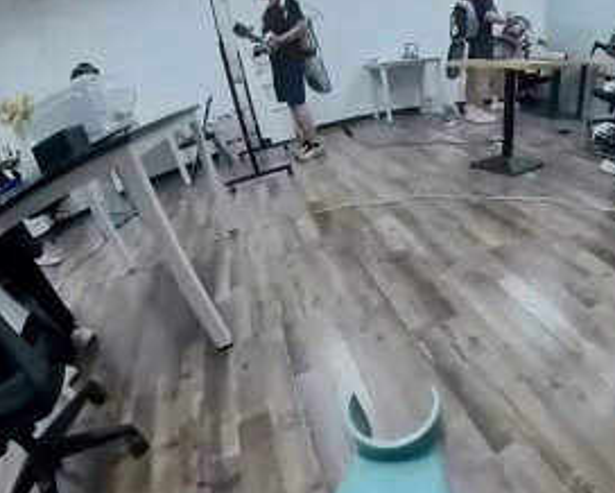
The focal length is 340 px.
The distance from the surface at x=306, y=231 to the surface at x=301, y=288 is 1.9 feet.
The surface at x=306, y=231 appears at a camera distance of 6.5 feet.
The vector from the surface at x=566, y=159 to the surface at x=283, y=168 has a length of 7.6 feet.
The distance from the camera to the surface at x=283, y=168 is 10.3 feet.
